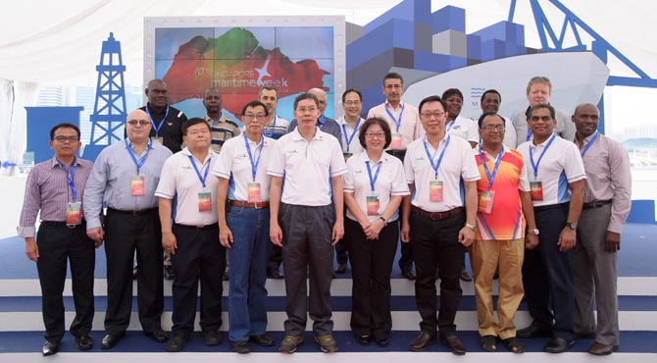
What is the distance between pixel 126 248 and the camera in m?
2.78

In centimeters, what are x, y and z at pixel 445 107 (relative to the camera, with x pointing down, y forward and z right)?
(-47, 274, 75)

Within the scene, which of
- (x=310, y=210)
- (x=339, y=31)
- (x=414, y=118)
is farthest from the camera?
(x=339, y=31)

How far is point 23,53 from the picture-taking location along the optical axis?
257 inches

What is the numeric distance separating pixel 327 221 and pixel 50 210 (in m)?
1.73

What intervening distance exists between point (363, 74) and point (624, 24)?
496 cm

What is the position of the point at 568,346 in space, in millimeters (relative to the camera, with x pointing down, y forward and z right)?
(1048, 2717, 1520)

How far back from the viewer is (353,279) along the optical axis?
279 cm

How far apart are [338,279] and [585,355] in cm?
171

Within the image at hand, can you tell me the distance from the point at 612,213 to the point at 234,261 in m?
2.39

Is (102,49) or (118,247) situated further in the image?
(102,49)

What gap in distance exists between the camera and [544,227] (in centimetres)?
274

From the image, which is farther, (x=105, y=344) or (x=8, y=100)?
(x=8, y=100)

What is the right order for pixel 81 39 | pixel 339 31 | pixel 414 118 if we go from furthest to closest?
pixel 81 39, pixel 339 31, pixel 414 118

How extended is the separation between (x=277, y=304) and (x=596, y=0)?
23.0ft

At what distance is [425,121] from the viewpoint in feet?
8.90

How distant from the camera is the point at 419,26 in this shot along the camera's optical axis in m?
5.59

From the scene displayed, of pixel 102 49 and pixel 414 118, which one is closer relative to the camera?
pixel 414 118

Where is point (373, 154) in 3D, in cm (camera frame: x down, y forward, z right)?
(-17, 274, 29)

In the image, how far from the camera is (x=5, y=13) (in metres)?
5.92

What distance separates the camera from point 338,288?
132 inches

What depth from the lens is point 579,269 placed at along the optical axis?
284 centimetres

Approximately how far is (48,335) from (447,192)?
2.68m
